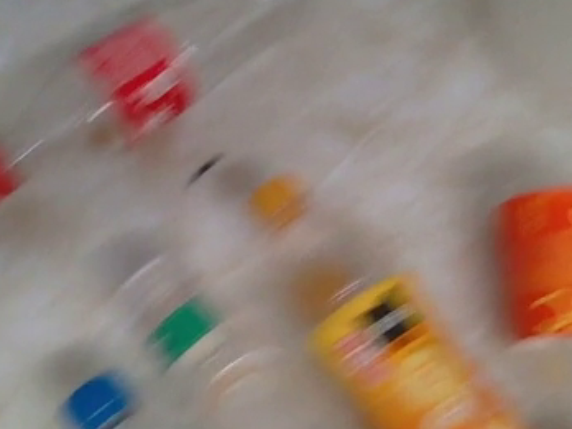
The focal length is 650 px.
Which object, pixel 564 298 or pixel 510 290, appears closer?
pixel 564 298

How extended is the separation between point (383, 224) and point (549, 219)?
9.3 centimetres

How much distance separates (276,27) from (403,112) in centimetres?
10.0

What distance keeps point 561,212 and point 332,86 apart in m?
0.165

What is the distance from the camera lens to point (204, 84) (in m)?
0.404

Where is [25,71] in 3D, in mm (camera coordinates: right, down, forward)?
(-170, -93, 409)

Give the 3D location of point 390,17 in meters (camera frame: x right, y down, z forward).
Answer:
(0.073, -0.139, 0.455)

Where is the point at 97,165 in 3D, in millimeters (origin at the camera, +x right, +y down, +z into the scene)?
(-114, -30, 387)

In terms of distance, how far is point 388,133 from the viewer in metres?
0.416

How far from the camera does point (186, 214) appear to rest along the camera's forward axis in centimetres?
38.0

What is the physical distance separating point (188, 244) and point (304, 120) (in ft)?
0.363

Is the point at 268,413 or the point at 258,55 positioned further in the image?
the point at 258,55

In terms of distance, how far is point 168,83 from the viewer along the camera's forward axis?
0.355 metres

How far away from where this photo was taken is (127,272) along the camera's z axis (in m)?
0.363

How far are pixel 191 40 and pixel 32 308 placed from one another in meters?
0.175

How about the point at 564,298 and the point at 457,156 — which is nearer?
the point at 564,298

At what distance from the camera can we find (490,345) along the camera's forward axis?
14.45 inches

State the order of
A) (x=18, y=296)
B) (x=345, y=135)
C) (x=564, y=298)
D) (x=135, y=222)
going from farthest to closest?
1. (x=345, y=135)
2. (x=135, y=222)
3. (x=18, y=296)
4. (x=564, y=298)

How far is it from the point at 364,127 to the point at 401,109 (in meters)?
0.030

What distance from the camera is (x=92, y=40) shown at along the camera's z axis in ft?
1.390

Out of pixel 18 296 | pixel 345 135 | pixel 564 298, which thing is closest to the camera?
pixel 564 298

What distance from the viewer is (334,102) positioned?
42.1cm

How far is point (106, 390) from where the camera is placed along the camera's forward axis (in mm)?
300
